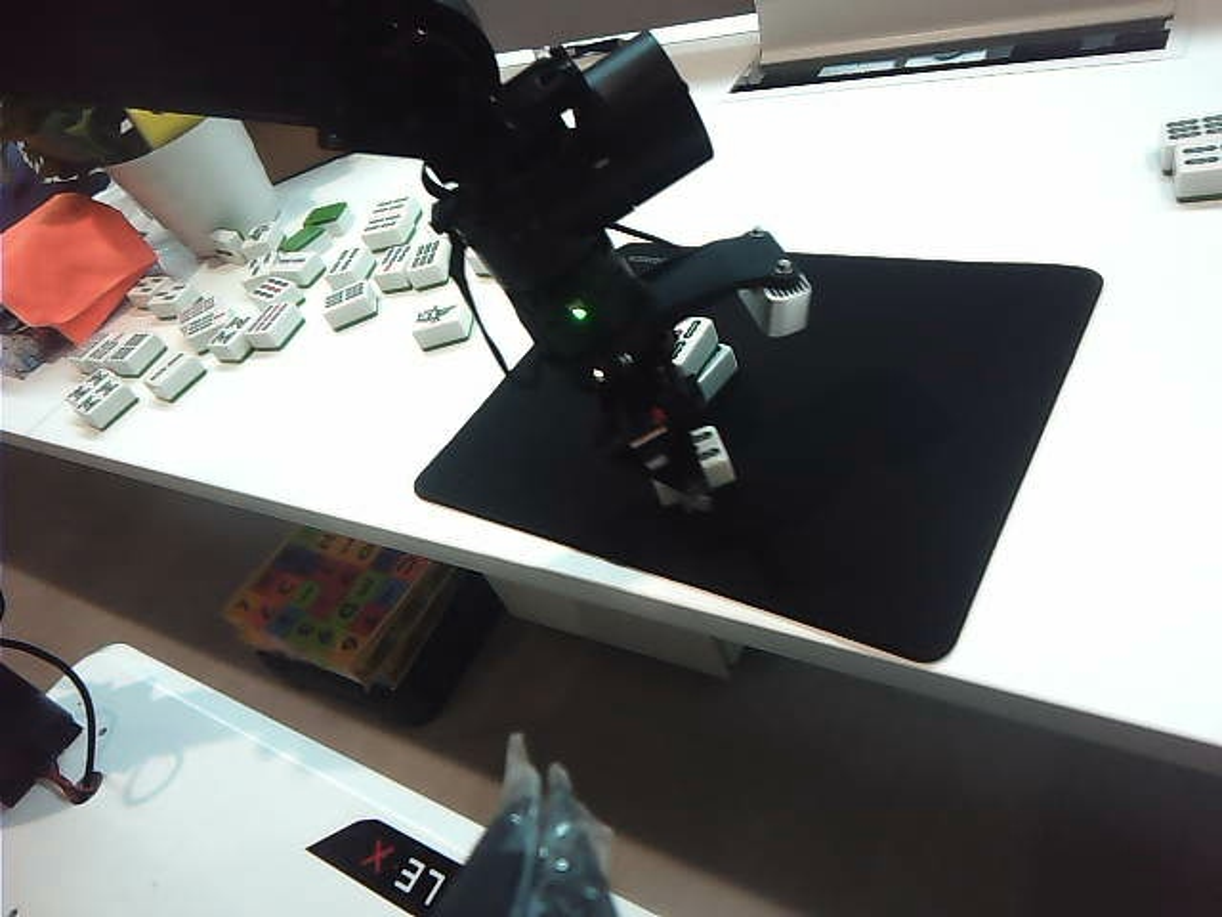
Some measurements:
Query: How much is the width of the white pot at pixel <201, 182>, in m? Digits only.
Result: 0.130
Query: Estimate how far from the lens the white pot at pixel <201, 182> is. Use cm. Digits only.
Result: 97.0
